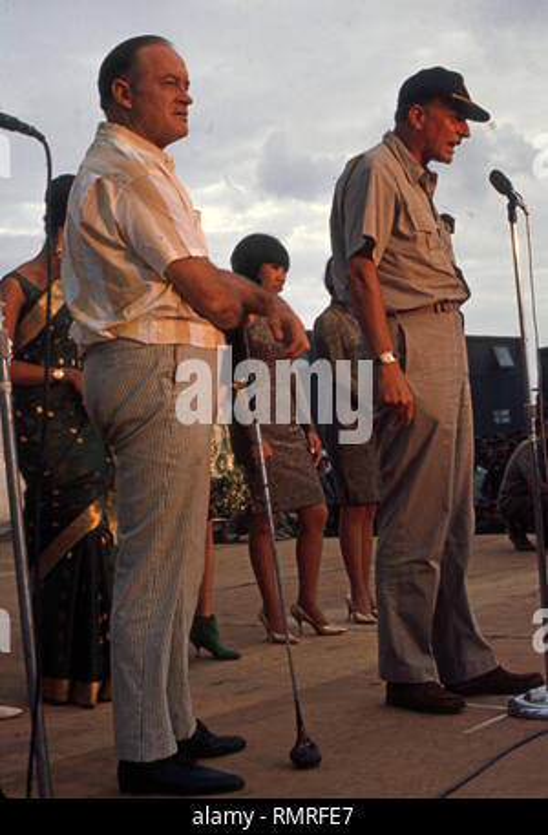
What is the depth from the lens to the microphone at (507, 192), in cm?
344.5
